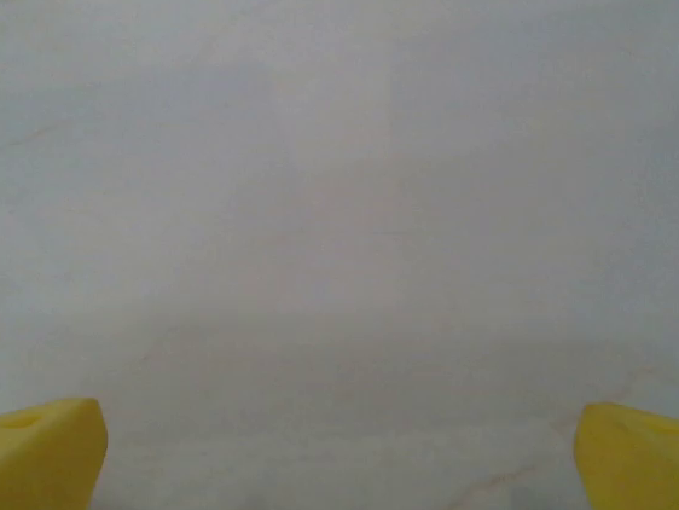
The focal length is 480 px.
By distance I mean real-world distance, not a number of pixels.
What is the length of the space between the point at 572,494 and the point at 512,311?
5.3 centimetres

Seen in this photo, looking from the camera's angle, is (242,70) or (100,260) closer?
(100,260)

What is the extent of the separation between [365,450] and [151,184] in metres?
0.144

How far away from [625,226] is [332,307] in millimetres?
104

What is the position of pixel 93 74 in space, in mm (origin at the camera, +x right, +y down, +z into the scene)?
(-138, -102, 262)

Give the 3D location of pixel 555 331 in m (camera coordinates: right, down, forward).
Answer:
(0.066, 0.023, 0.145)

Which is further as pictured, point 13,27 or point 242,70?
point 13,27

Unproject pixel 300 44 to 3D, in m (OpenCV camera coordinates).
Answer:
(-0.021, -0.112, 0.251)

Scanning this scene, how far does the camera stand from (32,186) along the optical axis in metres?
0.216

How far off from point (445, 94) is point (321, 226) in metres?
0.087

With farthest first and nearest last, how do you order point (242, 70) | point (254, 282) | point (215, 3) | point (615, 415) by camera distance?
1. point (215, 3)
2. point (242, 70)
3. point (254, 282)
4. point (615, 415)

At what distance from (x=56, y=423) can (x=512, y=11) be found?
26.1 cm

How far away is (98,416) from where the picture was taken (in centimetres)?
9.3

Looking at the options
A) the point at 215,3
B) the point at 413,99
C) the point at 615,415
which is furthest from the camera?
the point at 215,3

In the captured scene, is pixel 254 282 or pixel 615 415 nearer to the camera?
pixel 615 415

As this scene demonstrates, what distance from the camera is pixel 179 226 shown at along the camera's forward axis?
190 mm

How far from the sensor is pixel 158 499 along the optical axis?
0.435 feet

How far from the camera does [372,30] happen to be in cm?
24.8

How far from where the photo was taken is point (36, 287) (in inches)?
7.18

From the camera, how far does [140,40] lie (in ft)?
0.904

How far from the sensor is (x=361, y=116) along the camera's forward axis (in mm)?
212

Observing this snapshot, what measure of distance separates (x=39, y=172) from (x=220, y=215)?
10.2 centimetres

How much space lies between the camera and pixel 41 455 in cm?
7.6
